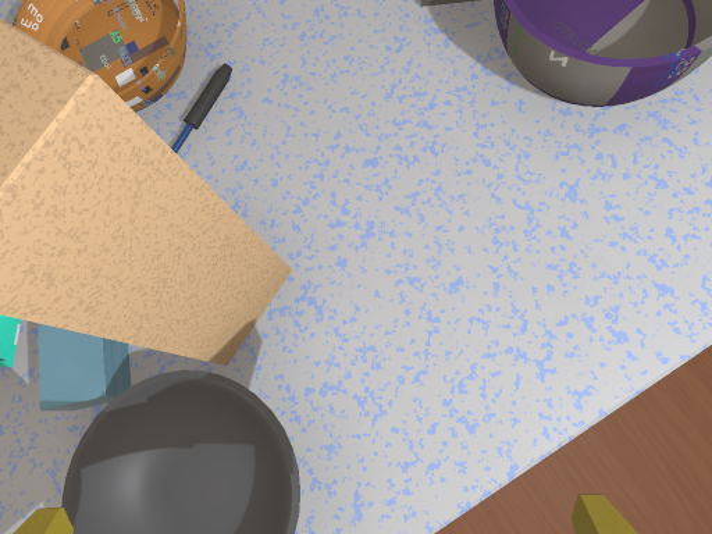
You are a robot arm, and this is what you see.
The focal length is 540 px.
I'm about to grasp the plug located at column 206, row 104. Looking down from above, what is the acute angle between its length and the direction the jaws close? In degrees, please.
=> 60 deg
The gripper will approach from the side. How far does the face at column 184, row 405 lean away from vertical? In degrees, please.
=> 43 deg
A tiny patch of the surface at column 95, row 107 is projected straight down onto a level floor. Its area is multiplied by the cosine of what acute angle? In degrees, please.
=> 90 deg
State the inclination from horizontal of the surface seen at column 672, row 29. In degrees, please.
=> 0 deg
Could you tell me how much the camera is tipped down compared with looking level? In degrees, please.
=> 73 deg
